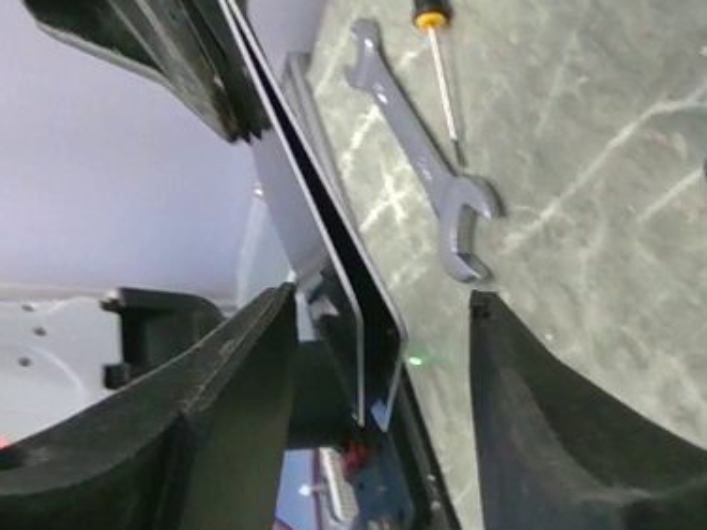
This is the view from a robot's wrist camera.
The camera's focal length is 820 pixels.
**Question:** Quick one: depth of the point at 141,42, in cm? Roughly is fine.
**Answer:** I'd say 17 centimeters.

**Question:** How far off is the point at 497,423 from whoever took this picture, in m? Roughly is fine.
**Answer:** 0.10 meters.

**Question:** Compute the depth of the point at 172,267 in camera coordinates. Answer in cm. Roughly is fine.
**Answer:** Somewhere near 82 centimeters.

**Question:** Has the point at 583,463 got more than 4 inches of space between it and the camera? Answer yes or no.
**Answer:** no

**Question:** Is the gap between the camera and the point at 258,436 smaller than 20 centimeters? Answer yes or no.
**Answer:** yes

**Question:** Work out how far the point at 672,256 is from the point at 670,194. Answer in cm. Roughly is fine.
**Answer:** approx 2 centimeters

